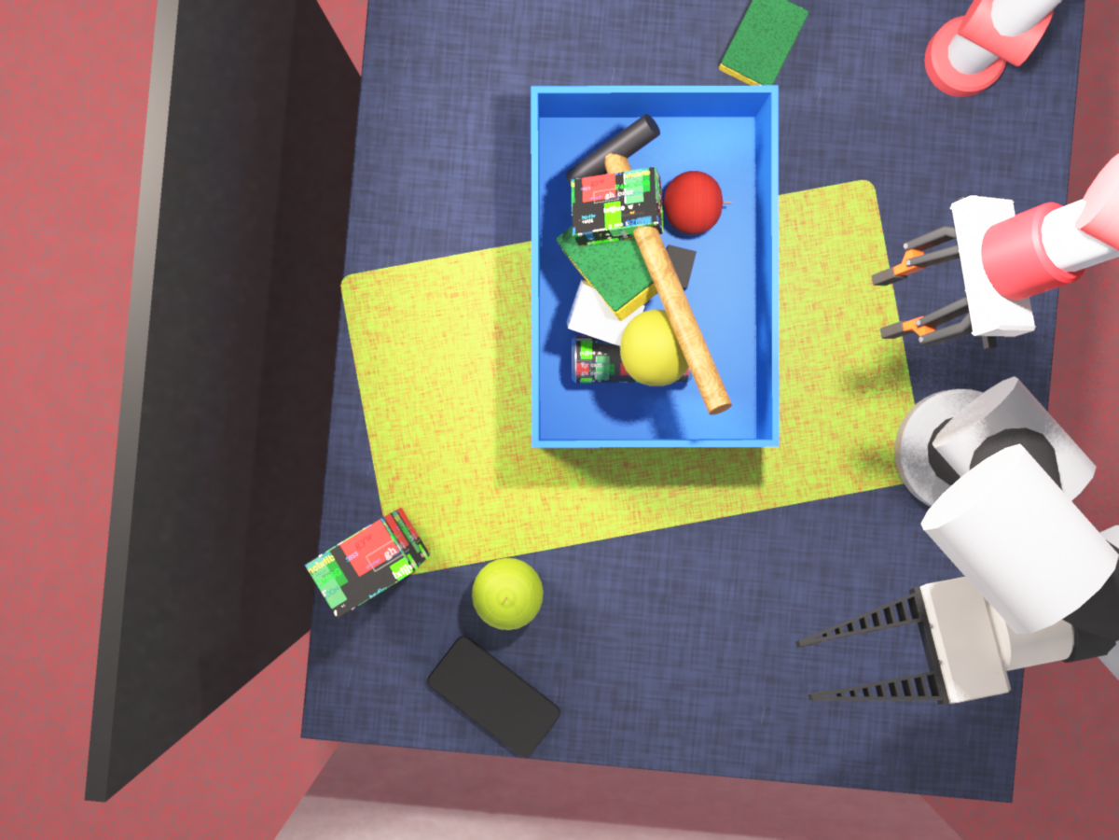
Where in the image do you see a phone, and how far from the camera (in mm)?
(493,696), 1542 mm

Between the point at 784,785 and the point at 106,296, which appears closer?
the point at 784,785

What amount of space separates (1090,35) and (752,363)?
50.53 inches

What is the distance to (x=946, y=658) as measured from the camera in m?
1.252

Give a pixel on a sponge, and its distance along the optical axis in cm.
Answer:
(764, 41), 152.2 cm

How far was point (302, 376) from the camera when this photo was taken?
2.062 metres

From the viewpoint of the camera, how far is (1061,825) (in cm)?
240.8

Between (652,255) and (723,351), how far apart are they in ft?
0.646

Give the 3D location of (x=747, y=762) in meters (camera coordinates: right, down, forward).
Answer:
(0.214, 0.390, 1.550)

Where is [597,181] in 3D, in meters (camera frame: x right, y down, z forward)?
(0.040, -0.252, 1.434)

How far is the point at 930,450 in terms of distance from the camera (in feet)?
4.934

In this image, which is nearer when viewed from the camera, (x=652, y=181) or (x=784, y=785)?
(x=652, y=181)

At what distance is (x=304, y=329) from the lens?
204.3 centimetres

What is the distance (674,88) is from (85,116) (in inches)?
54.58

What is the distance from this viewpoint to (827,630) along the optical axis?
4.147 ft

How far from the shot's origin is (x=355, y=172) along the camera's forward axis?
5.086ft

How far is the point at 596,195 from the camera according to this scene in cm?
142.9

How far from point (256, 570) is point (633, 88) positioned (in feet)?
2.819

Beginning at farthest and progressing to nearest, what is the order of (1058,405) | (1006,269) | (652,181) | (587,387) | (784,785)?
1. (1058,405)
2. (784,785)
3. (587,387)
4. (652,181)
5. (1006,269)
